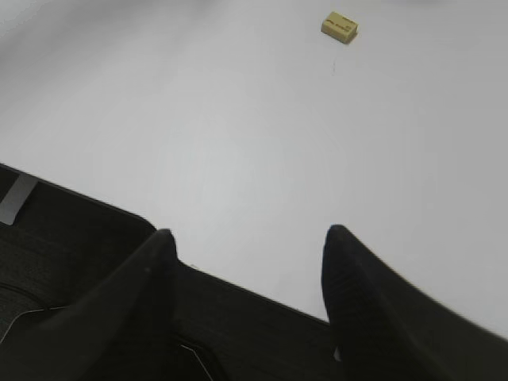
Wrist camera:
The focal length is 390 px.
sideways and up-down fingertip shift to the yellow eraser block: 9.5 cm right and 4.7 cm up.
the yellow eraser block approach-axis distance ahead of gripper: 32.2 cm.
